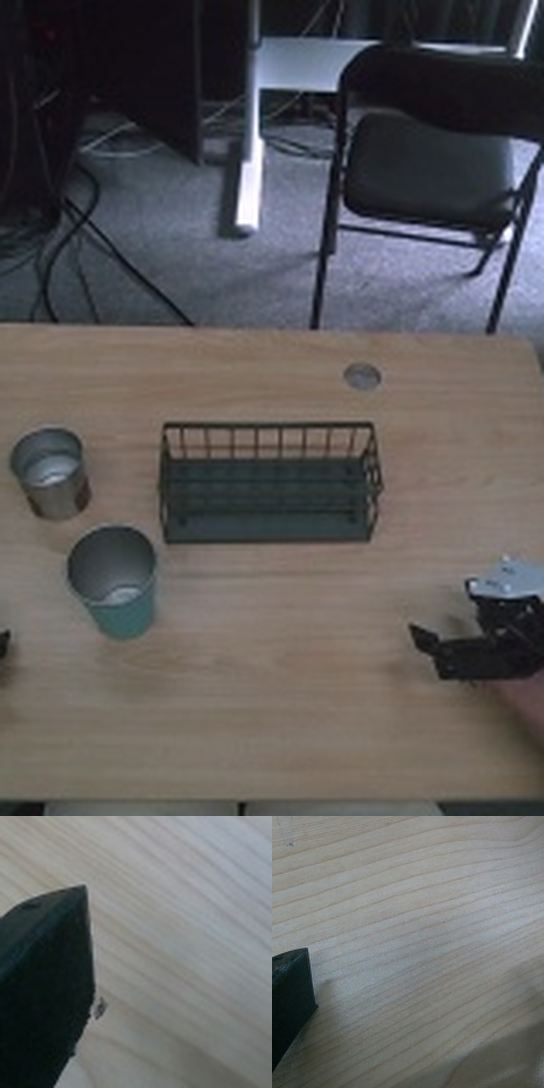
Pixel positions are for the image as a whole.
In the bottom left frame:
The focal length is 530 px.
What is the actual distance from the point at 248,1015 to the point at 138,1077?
1.14 inches

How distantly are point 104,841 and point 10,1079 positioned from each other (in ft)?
0.318

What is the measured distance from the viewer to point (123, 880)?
0.151 metres

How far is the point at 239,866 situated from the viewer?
5.69 inches

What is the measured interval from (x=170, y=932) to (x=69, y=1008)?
5.8 cm

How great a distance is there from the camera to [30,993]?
78mm

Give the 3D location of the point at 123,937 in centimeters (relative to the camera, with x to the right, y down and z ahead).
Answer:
(-0.3, -0.4, 14.4)

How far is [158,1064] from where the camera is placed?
12.9 centimetres

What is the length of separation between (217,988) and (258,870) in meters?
0.035

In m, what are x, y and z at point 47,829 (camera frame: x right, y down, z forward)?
(-0.026, -0.037, 0.165)

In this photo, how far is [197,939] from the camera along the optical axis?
0.139 m

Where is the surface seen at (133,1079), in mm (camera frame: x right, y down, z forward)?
(0, 29, 129)

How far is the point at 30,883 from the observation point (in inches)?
6.24

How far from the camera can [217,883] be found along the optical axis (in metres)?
0.144

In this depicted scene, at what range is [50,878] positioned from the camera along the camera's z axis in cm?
15.7

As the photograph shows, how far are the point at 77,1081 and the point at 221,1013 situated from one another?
37mm

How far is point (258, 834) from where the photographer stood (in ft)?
0.483
